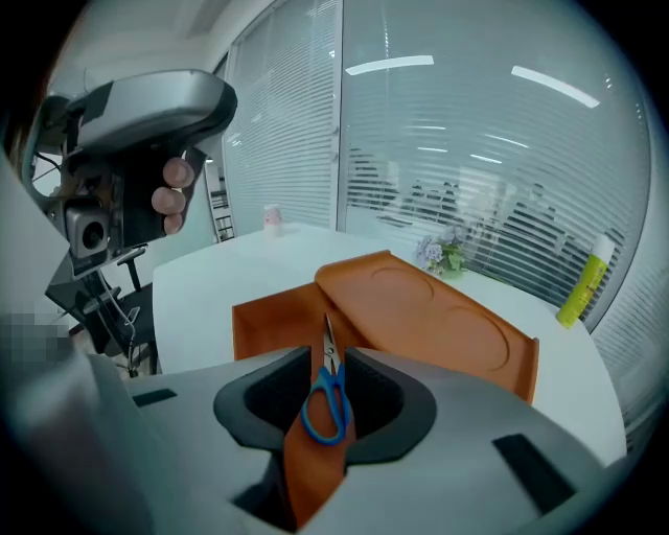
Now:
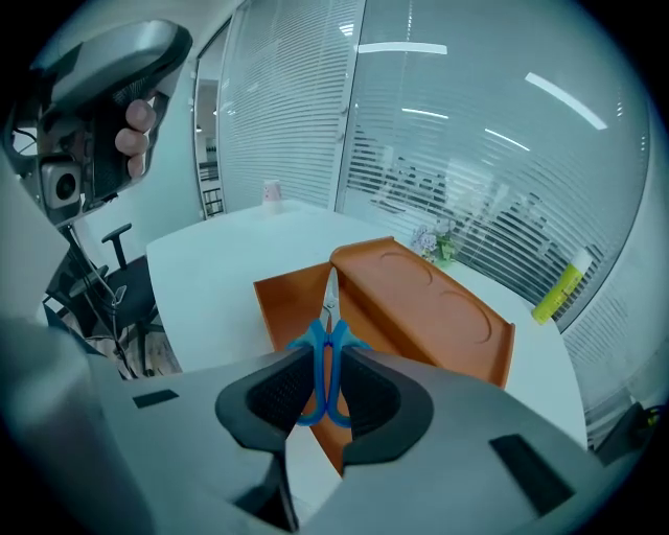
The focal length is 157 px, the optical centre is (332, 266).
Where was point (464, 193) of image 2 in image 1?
[472, 198]
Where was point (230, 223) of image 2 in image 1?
[233, 248]
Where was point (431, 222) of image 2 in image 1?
[437, 231]
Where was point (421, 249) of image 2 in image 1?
[426, 261]
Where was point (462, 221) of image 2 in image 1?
[473, 227]
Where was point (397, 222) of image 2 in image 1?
[403, 235]
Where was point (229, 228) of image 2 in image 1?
[232, 252]
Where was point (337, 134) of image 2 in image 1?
[331, 154]
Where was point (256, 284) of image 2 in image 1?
[235, 308]
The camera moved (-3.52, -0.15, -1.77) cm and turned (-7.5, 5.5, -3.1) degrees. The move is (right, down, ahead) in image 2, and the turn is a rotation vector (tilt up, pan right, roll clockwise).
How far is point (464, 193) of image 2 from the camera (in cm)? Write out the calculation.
In image 1: (472, 198)
Lens distortion: too large to triangulate
Estimated depth ≈ 35.4 cm
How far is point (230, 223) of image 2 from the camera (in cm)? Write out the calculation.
In image 1: (233, 248)
Lens distortion: too large to triangulate
Estimated depth ≈ 41.8 cm
